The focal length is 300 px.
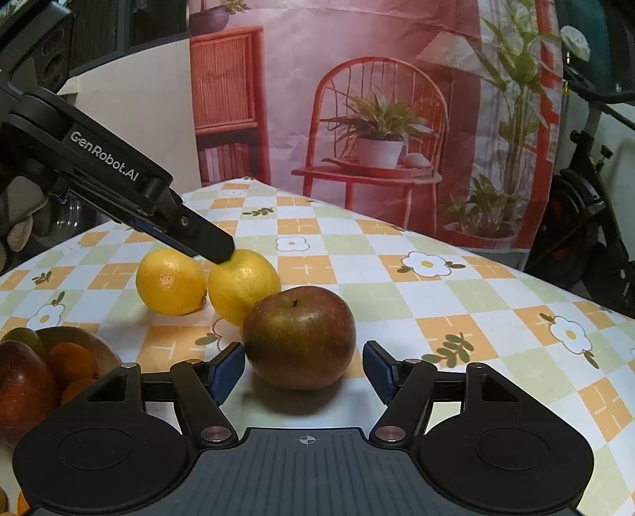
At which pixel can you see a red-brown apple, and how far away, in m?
(298, 333), 0.145 m

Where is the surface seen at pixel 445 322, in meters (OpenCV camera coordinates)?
(0.117, 0.037, 0.225)

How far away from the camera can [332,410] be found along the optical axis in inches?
6.41

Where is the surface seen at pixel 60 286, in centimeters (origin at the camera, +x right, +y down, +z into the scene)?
(-29.7, 1.0, 27.0)

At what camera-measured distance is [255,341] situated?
0.150 meters

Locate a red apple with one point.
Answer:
[20,381]

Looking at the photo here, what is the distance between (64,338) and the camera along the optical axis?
0.169 m

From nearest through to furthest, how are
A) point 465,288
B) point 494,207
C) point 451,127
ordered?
point 465,288
point 451,127
point 494,207

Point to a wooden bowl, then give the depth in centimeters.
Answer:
[91, 339], 16.8 centimeters

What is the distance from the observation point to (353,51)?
0.616 meters

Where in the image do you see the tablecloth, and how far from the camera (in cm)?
(436, 301), 25.0 cm

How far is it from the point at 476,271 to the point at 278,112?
663 mm

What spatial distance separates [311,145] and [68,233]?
1006mm

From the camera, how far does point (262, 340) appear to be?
5.84 inches

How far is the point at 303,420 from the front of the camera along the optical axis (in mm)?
157

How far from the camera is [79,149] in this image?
77 millimetres

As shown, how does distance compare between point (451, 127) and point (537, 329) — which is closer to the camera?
point (537, 329)

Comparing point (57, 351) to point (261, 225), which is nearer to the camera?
point (57, 351)

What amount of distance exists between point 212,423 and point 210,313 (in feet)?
0.613

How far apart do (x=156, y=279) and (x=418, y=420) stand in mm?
208

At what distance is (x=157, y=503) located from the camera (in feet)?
0.117
